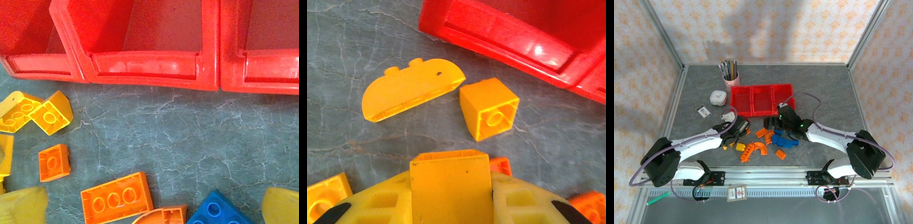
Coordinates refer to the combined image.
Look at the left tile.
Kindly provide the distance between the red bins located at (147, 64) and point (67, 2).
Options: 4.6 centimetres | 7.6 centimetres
7.6 centimetres
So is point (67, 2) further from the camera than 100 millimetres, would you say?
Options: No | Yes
Yes
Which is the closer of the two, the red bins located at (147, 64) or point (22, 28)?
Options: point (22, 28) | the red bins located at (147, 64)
the red bins located at (147, 64)
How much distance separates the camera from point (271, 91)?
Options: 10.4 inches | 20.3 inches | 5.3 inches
5.3 inches
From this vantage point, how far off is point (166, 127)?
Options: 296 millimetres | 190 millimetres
190 millimetres
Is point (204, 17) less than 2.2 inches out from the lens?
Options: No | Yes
No
